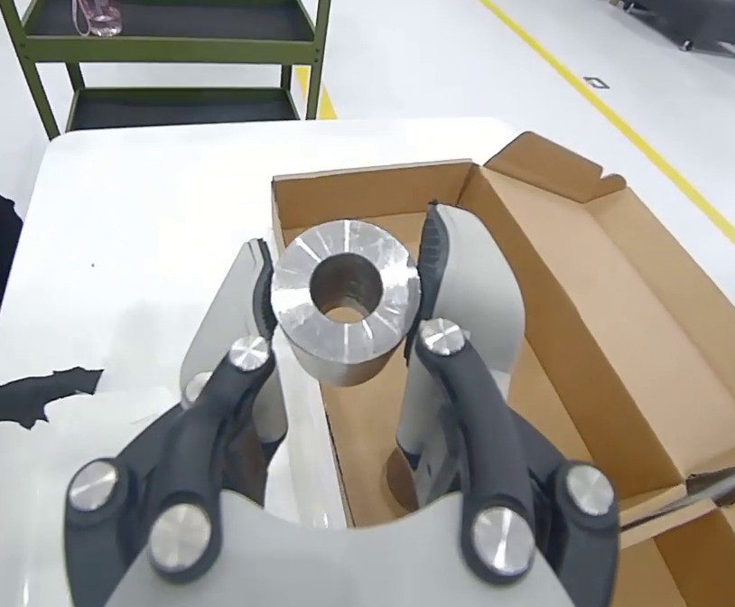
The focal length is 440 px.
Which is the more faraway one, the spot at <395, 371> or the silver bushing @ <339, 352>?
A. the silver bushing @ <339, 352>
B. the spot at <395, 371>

B

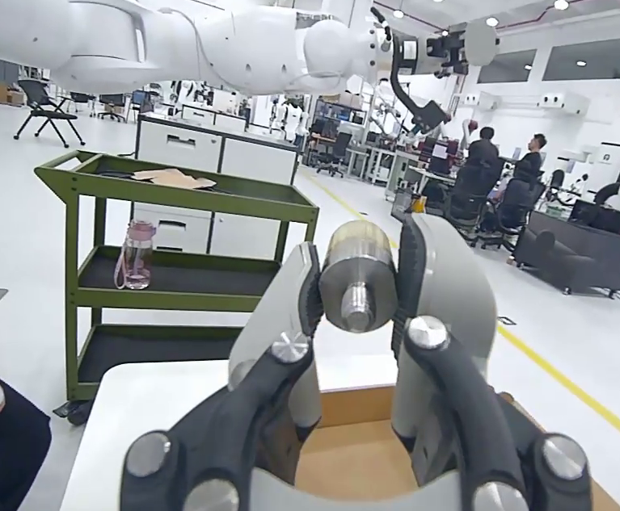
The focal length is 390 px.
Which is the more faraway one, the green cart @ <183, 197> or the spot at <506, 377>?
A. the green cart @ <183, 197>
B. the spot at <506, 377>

B

